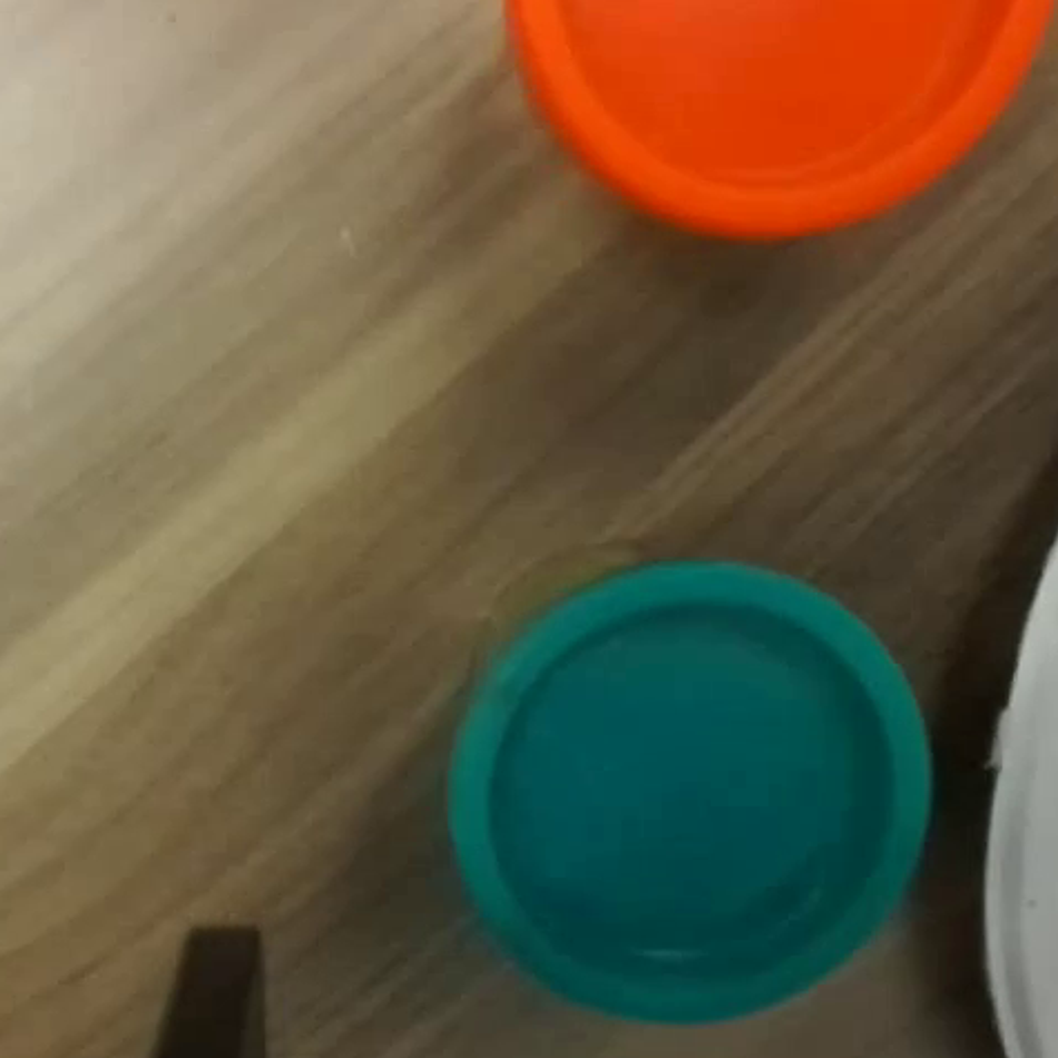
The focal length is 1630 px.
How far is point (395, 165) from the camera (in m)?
0.203
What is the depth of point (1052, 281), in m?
0.210
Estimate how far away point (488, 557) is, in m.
0.217
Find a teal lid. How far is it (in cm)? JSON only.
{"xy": [691, 767], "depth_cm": 17.3}
